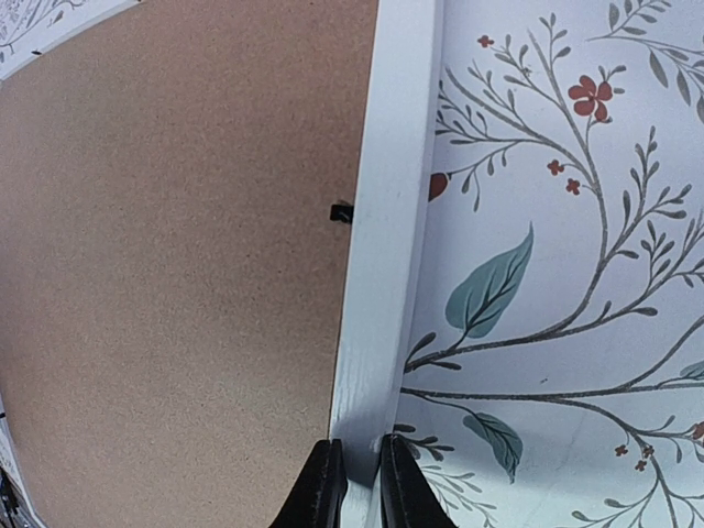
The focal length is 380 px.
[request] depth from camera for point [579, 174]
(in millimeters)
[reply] 83 millimeters.
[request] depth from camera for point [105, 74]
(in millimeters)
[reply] 127 millimeters.
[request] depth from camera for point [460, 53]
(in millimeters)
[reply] 90 millimeters.
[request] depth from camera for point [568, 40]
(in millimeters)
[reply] 79 millimeters.
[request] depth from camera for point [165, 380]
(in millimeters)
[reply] 123 millimeters.
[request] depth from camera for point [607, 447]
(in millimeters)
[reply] 83 millimeters.
